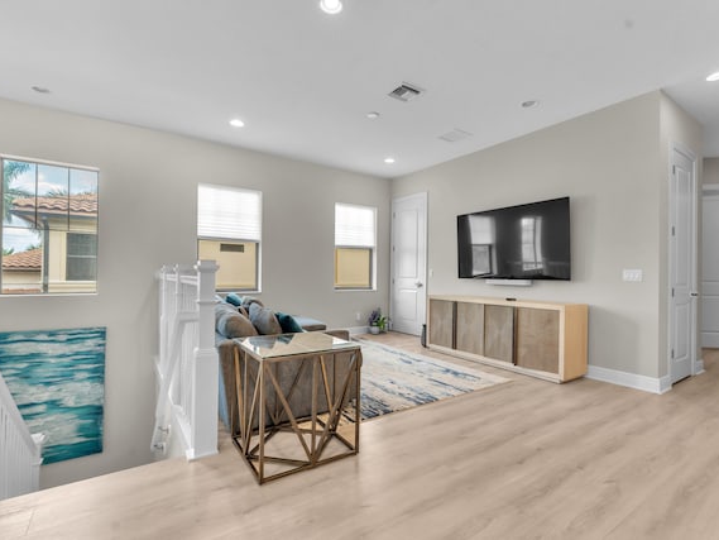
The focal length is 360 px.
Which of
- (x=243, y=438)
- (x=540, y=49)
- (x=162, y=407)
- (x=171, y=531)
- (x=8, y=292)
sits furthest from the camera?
(x=8, y=292)

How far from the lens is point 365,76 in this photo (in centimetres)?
315

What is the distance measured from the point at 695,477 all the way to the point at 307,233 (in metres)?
4.95

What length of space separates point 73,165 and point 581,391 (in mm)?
5854

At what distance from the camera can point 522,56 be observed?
2.77 metres

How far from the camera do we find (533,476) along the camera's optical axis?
6.13 ft

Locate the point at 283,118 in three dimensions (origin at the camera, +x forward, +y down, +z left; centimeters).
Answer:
(408, -172, 85)

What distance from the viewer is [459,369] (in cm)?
391

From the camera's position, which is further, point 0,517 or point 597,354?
point 597,354

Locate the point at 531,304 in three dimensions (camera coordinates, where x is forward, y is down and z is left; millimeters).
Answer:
(3689, 361, -1816)

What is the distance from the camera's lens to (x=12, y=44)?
2871 mm

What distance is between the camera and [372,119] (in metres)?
4.04

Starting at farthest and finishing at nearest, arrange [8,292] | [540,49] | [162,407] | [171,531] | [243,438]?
[8,292]
[162,407]
[540,49]
[243,438]
[171,531]

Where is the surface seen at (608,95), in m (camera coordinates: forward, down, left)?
(3.31, -1.66, -2.38)

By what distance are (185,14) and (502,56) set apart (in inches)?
91.5

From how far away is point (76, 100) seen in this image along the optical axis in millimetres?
3812

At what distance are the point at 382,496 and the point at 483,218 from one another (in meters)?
3.87

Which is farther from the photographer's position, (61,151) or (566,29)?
(61,151)

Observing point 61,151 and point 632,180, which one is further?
point 61,151

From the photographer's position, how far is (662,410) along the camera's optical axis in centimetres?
273

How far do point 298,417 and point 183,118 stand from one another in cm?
357

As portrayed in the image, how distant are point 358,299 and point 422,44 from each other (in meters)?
4.23

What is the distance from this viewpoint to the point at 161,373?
3.97 meters
